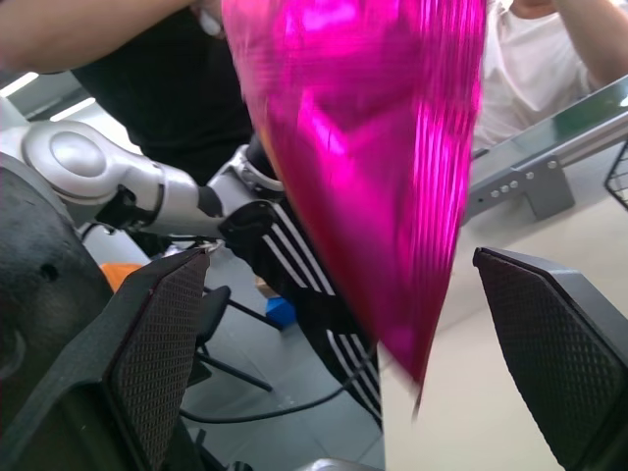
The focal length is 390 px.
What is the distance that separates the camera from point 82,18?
1.285 feet

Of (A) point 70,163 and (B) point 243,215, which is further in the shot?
(B) point 243,215

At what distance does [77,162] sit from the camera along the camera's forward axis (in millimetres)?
275

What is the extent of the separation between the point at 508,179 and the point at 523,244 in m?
0.073

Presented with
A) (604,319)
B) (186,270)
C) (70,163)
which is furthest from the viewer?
(70,163)

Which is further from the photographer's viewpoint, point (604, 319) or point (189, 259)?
point (189, 259)

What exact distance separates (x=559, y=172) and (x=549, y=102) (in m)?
0.524

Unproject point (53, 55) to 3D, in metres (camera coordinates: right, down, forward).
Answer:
(-0.273, -0.189, 0.406)

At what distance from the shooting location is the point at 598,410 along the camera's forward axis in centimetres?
6.1

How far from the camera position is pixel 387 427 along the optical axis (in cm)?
32.0

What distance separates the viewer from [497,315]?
3.69 inches

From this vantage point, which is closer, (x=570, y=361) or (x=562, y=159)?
(x=570, y=361)

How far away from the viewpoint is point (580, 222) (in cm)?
39.5

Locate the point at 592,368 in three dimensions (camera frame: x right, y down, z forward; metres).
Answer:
(0.046, 0.022, 0.062)

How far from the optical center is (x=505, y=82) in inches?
31.85

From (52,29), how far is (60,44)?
16mm

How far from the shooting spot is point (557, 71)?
803 mm

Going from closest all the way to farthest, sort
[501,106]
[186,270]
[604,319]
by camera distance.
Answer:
[604,319]
[186,270]
[501,106]

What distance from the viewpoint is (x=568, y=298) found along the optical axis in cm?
6.9

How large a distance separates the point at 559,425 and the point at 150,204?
1.084ft

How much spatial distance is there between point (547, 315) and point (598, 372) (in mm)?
14

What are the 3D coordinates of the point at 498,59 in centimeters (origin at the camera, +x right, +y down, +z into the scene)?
(39.5, -36.7, 80.7)
